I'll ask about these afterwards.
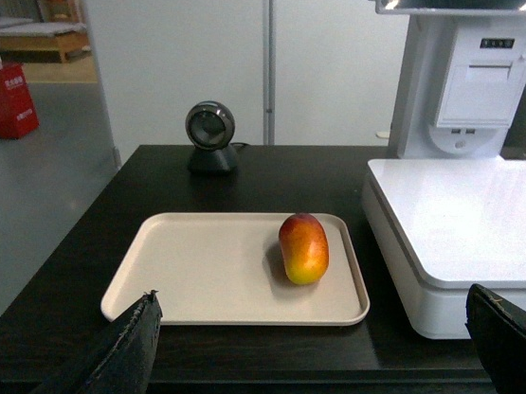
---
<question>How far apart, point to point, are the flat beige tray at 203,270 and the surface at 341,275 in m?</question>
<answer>About 0.179 m, straight-line.</answer>
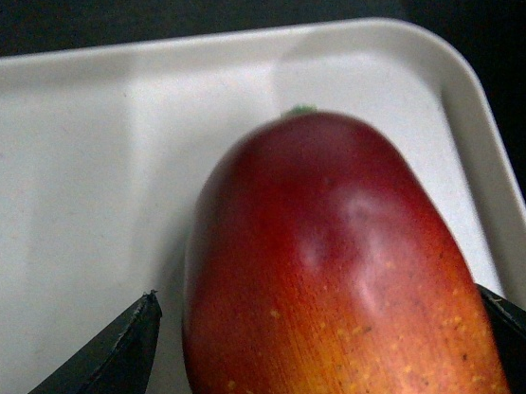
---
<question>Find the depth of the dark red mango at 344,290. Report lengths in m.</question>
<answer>The depth is 0.064 m.</answer>
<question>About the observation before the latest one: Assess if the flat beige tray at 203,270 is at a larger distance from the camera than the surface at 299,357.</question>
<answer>yes</answer>
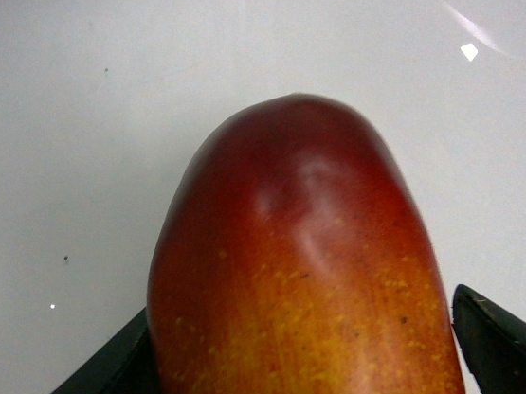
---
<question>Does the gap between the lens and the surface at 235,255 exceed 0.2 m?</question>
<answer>no</answer>
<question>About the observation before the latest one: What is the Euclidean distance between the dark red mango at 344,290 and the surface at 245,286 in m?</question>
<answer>approx 0.018 m</answer>
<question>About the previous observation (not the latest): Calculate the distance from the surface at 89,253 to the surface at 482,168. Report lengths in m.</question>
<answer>0.127 m or so.</answer>
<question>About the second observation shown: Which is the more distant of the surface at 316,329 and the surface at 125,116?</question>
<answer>I think the surface at 125,116.</answer>
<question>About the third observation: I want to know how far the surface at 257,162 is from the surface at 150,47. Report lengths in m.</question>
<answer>roughly 0.107 m</answer>
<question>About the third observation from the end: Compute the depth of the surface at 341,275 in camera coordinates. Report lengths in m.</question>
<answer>Roughly 0.479 m.</answer>
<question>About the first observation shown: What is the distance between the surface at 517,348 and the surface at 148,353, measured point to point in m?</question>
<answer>Close to 0.083 m.</answer>
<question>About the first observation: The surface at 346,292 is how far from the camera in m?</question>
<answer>Roughly 0.450 m from the viewpoint.</answer>
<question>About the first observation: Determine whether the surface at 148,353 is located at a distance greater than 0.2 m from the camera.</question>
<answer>no</answer>
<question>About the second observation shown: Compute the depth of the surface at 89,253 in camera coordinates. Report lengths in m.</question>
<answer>The surface at 89,253 sits about 0.118 m away.</answer>
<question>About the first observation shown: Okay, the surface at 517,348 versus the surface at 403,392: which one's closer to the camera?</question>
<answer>The surface at 517,348 sits closer.</answer>
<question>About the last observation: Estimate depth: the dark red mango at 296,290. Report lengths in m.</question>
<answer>0.063 m.</answer>
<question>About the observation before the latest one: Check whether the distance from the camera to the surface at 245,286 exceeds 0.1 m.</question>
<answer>no</answer>
